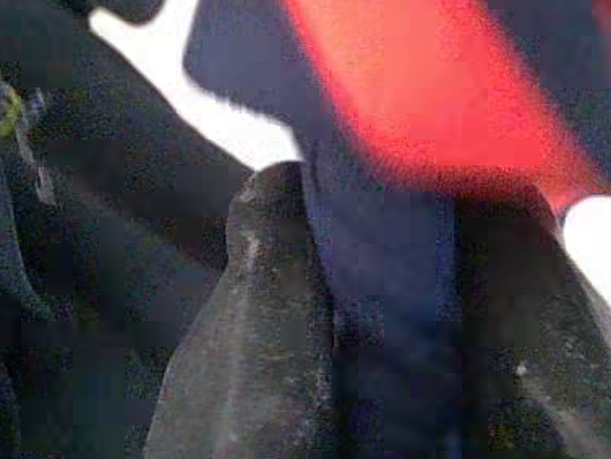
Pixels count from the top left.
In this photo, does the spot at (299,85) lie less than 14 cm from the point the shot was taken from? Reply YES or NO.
YES.

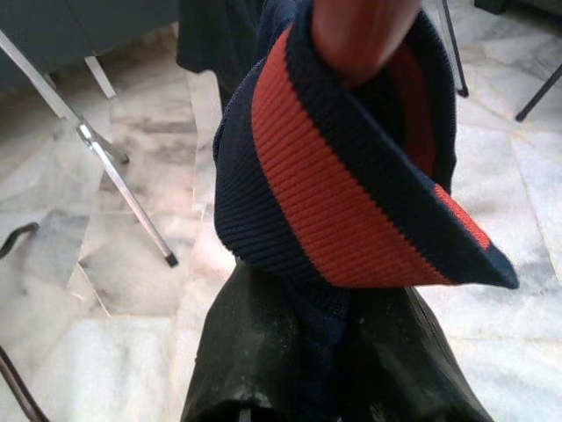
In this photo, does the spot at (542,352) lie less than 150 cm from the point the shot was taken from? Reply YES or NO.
YES.

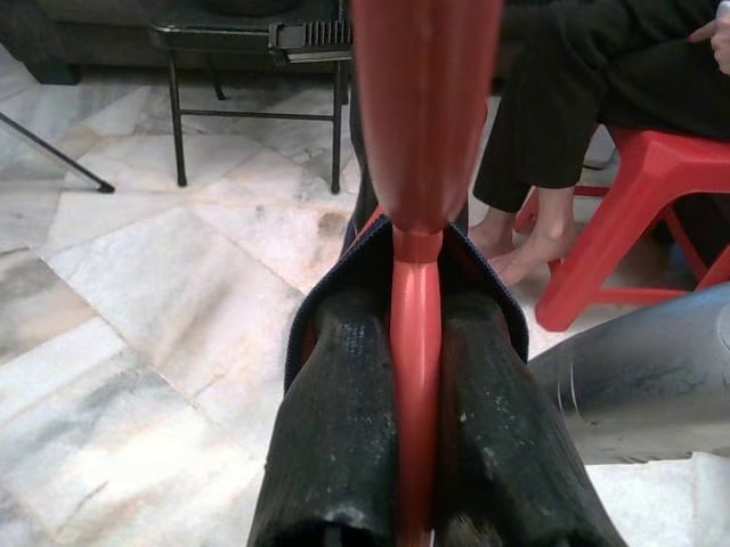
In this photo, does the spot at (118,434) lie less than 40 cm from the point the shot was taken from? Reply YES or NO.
NO.

